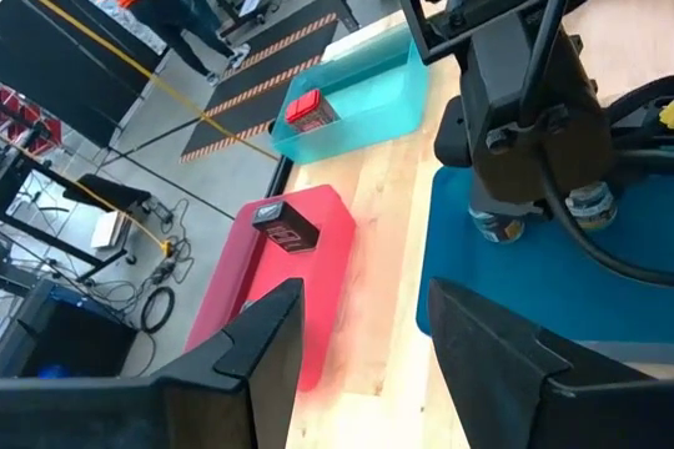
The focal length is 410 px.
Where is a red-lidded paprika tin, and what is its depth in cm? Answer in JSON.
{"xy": [310, 111], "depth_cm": 63.9}
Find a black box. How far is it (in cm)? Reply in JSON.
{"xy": [278, 220], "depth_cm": 53.2}
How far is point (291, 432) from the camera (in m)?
0.442
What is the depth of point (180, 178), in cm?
336.7
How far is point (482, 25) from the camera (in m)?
0.197
